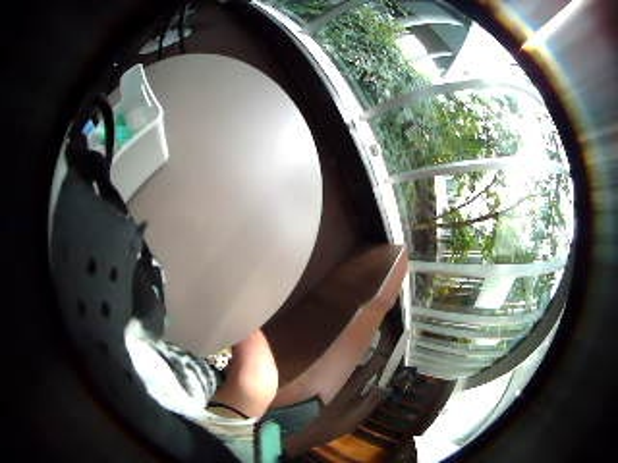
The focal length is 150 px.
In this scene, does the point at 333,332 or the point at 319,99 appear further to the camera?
the point at 319,99

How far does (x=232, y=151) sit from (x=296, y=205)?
0.732 ft

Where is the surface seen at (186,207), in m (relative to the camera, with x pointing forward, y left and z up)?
(0.239, 0.265, 0.033)

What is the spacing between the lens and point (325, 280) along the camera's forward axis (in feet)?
3.47

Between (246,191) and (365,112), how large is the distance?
1355 mm

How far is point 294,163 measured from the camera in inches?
16.25

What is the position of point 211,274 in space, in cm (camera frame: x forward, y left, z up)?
(26.7, 22.4, -11.4)

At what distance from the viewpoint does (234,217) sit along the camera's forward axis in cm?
30.7

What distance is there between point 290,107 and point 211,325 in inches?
26.37

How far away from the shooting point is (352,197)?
1281 mm

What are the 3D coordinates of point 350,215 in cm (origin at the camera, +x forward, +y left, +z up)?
(129.6, -33.4, 7.2)

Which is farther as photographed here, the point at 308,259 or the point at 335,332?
the point at 335,332

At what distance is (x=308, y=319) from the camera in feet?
2.50

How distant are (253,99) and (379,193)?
3.406 feet

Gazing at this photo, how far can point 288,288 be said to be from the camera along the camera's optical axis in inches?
15.30

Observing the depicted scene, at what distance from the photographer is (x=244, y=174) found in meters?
0.32

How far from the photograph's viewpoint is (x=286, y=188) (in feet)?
1.30

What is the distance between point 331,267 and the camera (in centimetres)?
114.7

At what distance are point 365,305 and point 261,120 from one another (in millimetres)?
938

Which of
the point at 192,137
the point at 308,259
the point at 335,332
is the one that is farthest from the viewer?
the point at 335,332

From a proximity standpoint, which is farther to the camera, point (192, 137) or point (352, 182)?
point (352, 182)

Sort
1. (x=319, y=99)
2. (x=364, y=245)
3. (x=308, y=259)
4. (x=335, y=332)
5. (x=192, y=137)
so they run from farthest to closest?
(x=364, y=245) → (x=319, y=99) → (x=335, y=332) → (x=308, y=259) → (x=192, y=137)

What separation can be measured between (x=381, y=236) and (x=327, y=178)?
2.345ft
